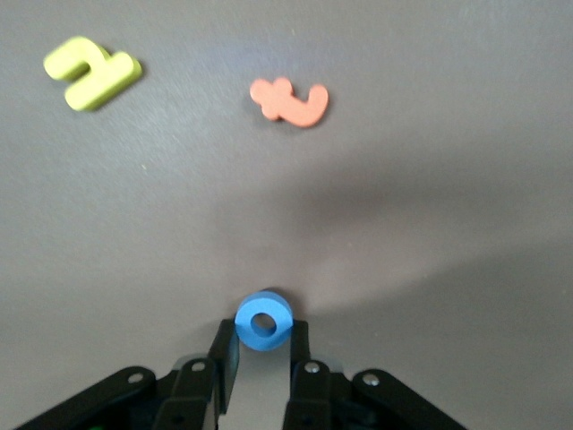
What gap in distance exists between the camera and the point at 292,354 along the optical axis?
129 millimetres

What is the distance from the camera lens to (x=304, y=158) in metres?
0.150

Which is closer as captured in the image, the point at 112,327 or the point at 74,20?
the point at 74,20

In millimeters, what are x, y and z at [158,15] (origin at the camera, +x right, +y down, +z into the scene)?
(-55, -84, 144)

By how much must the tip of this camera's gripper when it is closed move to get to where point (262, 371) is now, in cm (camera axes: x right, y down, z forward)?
(-0.2, 1.6, 0.4)

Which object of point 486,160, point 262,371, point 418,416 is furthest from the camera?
point 262,371

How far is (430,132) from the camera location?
0.474 ft

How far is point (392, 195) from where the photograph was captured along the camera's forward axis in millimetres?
150

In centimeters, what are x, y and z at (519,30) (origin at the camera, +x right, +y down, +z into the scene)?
(9.1, -7.3, 13.6)

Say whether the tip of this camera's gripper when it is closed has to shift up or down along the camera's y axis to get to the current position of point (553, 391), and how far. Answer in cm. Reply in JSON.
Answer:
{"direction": "down", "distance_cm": 2.1}

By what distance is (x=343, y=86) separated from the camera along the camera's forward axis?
0.144m

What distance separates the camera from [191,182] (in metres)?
0.155

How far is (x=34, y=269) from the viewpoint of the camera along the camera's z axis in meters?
0.168

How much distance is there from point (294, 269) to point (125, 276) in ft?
0.265

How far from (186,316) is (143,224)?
48 millimetres

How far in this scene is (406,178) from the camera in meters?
0.148

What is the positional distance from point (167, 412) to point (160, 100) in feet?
0.395

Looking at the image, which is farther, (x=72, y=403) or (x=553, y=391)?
(x=553, y=391)

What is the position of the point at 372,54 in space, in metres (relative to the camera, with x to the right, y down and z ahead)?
(0.034, -0.066, 0.141)

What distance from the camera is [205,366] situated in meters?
0.118

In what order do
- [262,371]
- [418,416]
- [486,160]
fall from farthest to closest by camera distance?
[262,371], [486,160], [418,416]

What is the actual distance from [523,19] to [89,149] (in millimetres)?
190

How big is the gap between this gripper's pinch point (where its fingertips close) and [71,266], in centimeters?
10.1

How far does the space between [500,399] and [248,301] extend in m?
0.128

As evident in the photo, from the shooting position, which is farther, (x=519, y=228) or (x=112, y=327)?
(x=112, y=327)

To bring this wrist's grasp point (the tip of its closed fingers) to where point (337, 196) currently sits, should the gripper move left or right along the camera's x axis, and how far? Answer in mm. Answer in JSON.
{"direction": "right", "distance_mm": 32}

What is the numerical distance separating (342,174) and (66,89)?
127 mm
